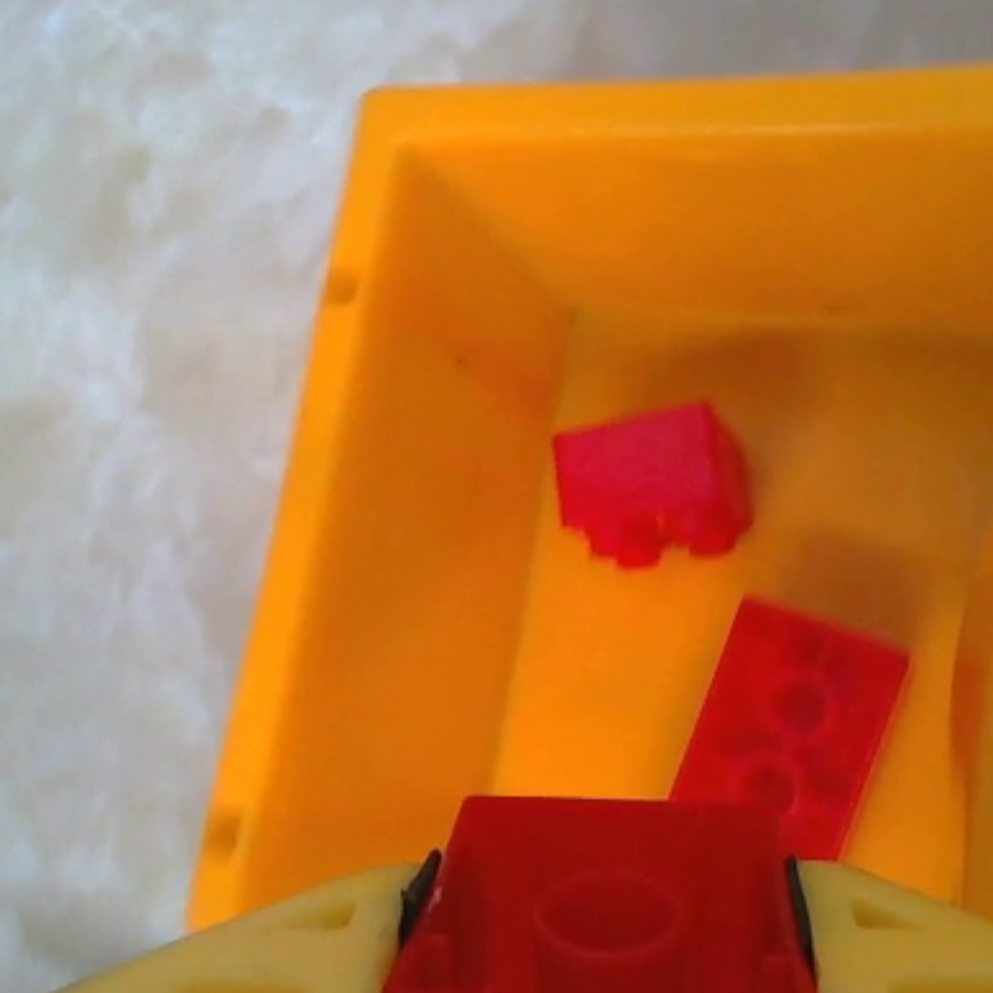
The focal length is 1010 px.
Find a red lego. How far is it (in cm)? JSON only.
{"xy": [601, 978], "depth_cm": 7.0}
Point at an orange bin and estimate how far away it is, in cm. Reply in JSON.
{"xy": [879, 264], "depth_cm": 17.6}
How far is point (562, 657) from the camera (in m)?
0.222
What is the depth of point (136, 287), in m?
0.289
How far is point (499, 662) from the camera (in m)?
0.219
